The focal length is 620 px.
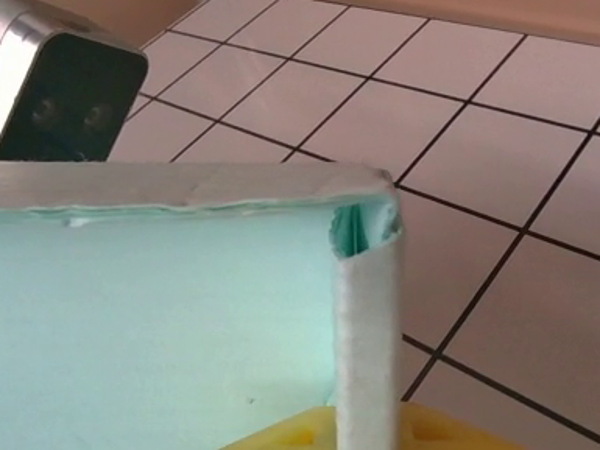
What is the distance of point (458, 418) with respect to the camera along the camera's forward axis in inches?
12.14

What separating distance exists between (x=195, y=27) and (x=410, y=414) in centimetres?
68.4

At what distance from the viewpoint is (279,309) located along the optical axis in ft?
0.319

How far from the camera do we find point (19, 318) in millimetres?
103

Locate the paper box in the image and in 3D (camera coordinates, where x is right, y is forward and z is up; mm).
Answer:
(86,333), at (-34, 103, -18)

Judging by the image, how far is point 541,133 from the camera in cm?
42.5

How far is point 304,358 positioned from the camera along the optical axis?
0.101m

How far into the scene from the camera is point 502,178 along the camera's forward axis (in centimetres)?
40.8

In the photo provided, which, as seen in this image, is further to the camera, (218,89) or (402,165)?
(218,89)

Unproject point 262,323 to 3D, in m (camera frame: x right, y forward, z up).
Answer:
(-0.006, 0.099, -0.015)

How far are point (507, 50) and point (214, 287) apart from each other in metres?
0.472

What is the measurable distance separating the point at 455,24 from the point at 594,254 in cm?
29.0

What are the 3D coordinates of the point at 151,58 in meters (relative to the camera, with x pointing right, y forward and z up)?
(-0.161, 0.686, 0.183)

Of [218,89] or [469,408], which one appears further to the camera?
[218,89]

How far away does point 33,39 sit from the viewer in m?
0.139

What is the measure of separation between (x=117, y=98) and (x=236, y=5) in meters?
0.592

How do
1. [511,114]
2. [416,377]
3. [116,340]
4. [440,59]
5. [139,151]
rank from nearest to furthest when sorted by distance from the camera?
[116,340], [416,377], [511,114], [440,59], [139,151]

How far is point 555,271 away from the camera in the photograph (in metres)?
0.346
